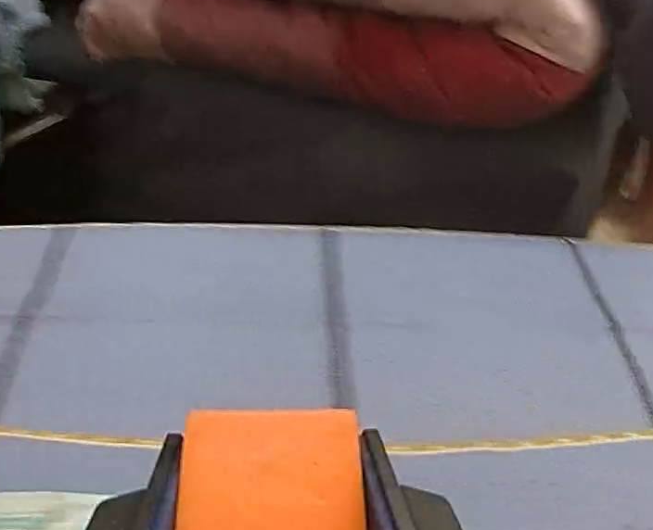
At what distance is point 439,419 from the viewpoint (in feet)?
0.810

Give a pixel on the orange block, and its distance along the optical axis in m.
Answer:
(269, 509), 0.099 m

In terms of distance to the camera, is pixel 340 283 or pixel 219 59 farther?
pixel 219 59

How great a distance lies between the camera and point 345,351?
275 mm

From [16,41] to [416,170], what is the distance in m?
0.449

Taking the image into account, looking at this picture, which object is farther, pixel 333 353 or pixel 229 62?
pixel 229 62

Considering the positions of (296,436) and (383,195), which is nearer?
(296,436)

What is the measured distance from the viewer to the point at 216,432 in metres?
0.109

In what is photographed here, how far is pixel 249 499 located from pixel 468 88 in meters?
0.384

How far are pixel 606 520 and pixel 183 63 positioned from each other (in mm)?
540

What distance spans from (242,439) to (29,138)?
61.4cm

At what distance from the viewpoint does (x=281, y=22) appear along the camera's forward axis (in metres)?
0.481

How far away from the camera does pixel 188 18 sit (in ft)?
1.708

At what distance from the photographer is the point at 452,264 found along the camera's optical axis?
33.3 centimetres

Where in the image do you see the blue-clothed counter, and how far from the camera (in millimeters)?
[505, 337], 290 millimeters

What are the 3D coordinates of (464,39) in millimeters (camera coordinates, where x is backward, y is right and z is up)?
(-408, 108, 175)

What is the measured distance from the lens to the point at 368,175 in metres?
0.504

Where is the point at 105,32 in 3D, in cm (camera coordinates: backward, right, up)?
(-57.5, -24.5, 26.9)

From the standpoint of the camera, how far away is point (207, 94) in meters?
0.560
